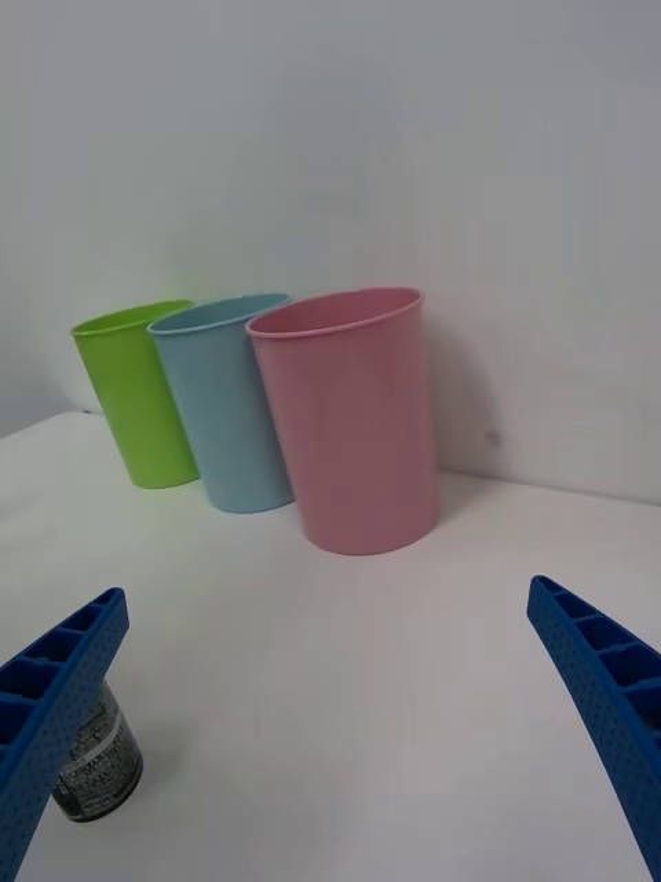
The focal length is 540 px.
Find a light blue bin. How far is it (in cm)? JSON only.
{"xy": [234, 400], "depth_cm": 57.1}
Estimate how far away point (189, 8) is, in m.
0.567
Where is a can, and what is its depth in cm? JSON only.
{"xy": [105, 768], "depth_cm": 32.0}
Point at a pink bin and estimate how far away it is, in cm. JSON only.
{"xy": [357, 415], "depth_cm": 46.0}
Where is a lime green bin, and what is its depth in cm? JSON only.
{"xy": [139, 392], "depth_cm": 67.6}
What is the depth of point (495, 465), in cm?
60.0
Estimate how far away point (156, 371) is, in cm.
66.9
